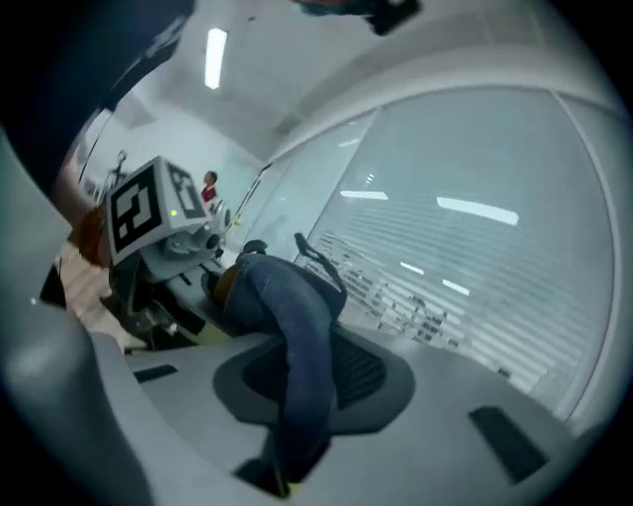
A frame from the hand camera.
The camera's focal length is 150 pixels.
> Estimate the camera's range to the spot at pixel x=224, y=144. Answer in feet.
around 8.2 ft
> Tell me the distance between the camera and the dark blue cloth at pixel x=297, y=347. Answer in feet.
around 0.3 ft
> Could you estimate how far the spot at pixel x=388, y=233 is from the camera (feet)?
around 1.5 ft
